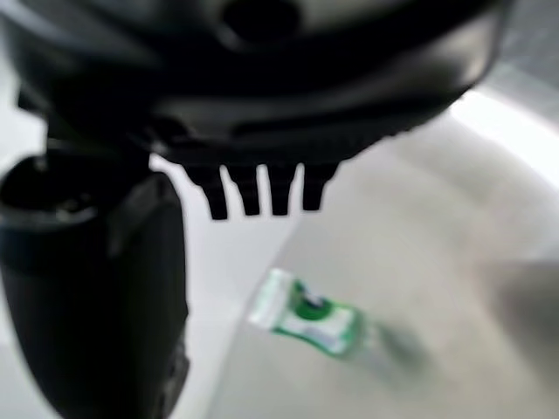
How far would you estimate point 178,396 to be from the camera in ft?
0.32

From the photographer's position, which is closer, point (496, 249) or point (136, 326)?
point (136, 326)

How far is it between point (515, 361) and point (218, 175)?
184 mm

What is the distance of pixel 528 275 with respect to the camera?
0.15 metres

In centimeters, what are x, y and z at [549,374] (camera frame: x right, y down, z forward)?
(13.6, 7.8, 12.8)

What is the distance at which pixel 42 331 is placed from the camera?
5.6 cm

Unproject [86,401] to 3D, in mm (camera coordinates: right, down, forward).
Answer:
(-48, 46, 65)

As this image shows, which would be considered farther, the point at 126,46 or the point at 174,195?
the point at 174,195

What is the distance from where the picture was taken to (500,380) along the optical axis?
0.14 meters

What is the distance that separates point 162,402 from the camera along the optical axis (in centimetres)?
8.2

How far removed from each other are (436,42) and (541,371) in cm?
17.5

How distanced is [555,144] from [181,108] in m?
0.23

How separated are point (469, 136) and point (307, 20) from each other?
0.26m

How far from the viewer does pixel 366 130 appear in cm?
6.1

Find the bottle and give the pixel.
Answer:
(309, 315)

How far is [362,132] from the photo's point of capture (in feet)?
0.20

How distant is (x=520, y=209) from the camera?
172mm

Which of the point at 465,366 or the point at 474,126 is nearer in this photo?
the point at 465,366
